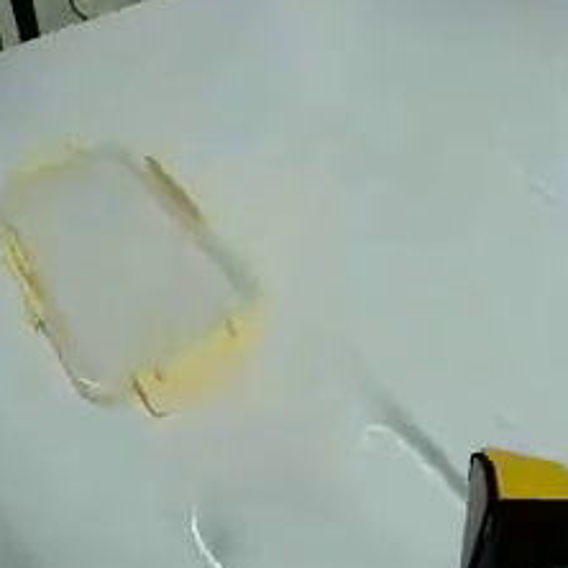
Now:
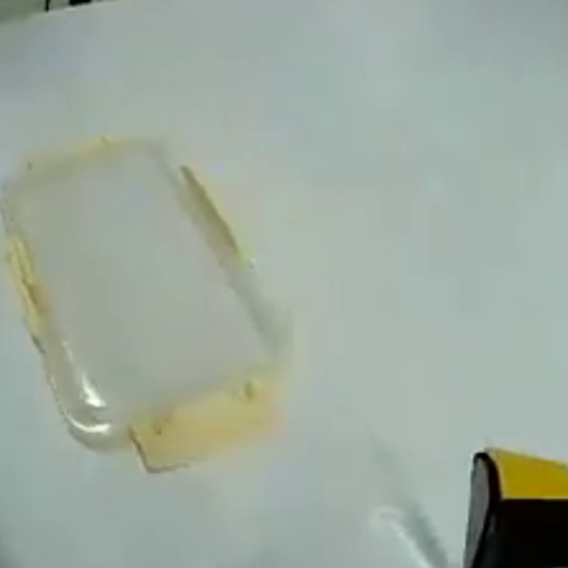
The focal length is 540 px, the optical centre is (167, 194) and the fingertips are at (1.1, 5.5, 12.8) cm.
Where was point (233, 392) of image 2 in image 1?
[217, 335]
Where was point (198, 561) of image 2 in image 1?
[203, 485]
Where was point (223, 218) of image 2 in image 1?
[188, 196]
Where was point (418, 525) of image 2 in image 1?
[406, 430]
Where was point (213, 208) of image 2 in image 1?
[178, 189]
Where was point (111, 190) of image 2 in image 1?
[86, 189]
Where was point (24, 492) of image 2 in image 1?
[41, 453]
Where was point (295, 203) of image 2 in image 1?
[252, 174]
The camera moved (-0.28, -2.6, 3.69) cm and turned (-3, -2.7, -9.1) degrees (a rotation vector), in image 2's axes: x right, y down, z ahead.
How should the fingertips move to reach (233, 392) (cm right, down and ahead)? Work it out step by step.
Match in image 1: (217, 335)
Lens distortion: small
With the camera's turn undone = (217, 335) rotated by (3, 2.7, 9.1) degrees = (221, 314)
Disparity in y = 314 − 392 = -78 px
Pixels from centre = 314 − 194 = 120 px
Depth = (focal length × move down − pixels from centre × move ahead) ÷ disparity = (540 × (-2.6) − 120 × 3.69) ÷ (-78) = (-1404 − 442.8) ÷ (-78) = -1846.8 ÷ (-78) = 23.7 cm
Right of the camera ≈ 3.1 cm
Down from the camera ≈ 9.1 cm
From the fingertips = (right, down, depth) − fingertips = (3.1, 9.1, 23.7) − (1.1, 5.5, 12.8) = (2.0, 3.6, 10.9) cm
Between the fingers? no
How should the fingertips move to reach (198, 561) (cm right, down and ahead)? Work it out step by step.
Match in image 1: (203, 485)
Lens distortion: too large to triangulate
Depth ≈ 17.2 cm
Right of the camera ≈ 1.2 cm
Down from the camera ≈ 14.1 cm
From the fingertips = (right, down, depth) − fingertips = (1.2, 14.1, 17.2) − (1.1, 5.5, 12.8) = (0.1, 8.6, 4.4) cm
Between the fingers? no
